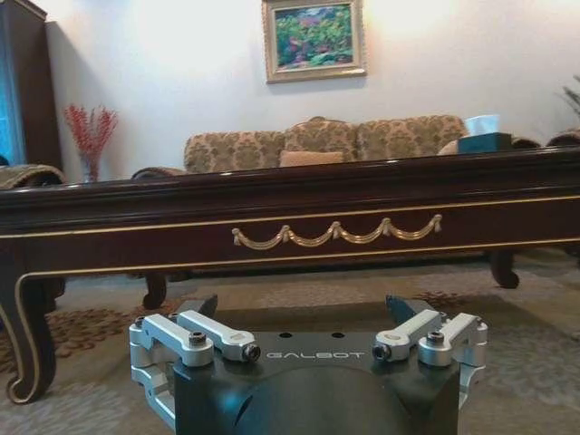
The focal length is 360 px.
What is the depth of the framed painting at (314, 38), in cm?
287.6
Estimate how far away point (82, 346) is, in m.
1.179
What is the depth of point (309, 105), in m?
2.859
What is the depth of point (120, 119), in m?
2.953
